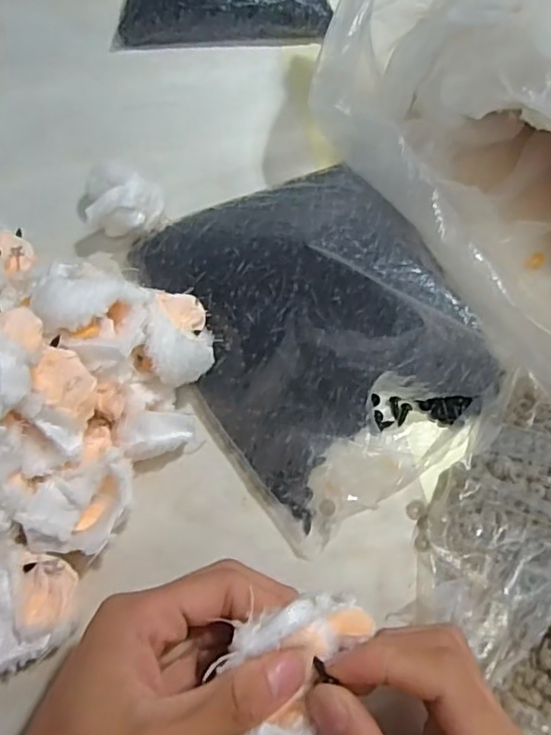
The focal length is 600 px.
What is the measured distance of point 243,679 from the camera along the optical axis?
0.777ft

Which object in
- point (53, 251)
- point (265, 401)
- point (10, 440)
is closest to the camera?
point (10, 440)

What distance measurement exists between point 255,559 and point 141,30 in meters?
0.455

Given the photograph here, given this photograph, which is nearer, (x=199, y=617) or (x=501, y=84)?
(x=199, y=617)

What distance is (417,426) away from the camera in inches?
14.63

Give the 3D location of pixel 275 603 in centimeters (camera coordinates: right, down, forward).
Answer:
(0.1, 10.0, 26.1)

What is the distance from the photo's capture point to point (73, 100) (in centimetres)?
50.7

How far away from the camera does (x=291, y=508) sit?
13.60 inches

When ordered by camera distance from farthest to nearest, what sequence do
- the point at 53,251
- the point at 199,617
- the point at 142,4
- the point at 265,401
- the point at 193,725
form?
the point at 142,4 > the point at 53,251 > the point at 265,401 > the point at 199,617 > the point at 193,725

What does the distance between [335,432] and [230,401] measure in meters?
0.066

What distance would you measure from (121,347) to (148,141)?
0.858 ft

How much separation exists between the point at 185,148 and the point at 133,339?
24.0 centimetres

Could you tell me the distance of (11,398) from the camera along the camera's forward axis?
27.5 cm

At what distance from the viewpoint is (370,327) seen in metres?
0.378

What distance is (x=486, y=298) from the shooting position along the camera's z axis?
36.7 centimetres

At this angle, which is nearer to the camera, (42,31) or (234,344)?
(234,344)

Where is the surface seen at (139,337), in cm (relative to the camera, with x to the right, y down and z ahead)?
(-7.5, -1.8, 33.3)

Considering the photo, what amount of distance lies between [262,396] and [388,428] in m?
0.082

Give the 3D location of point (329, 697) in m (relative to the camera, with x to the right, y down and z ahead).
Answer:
(0.021, 0.126, 0.237)

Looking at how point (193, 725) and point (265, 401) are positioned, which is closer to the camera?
point (193, 725)

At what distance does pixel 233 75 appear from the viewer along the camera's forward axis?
0.526 meters

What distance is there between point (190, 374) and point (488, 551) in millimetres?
190

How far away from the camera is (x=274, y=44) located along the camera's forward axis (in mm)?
542
